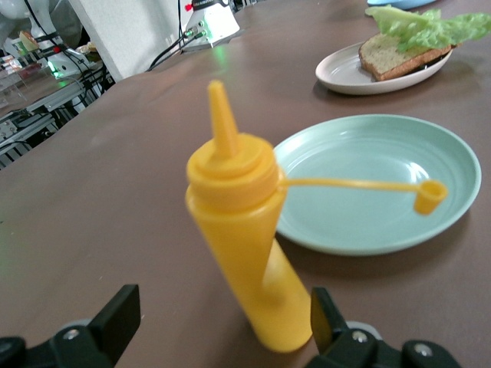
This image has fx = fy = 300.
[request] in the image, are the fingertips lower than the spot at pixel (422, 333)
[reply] no
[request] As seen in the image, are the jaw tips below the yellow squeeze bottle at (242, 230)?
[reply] yes
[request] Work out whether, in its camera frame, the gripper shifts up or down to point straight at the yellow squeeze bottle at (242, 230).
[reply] up
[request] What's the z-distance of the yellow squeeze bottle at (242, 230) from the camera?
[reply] 0.111 metres
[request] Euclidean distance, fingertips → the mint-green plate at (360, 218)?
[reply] 0.147 metres
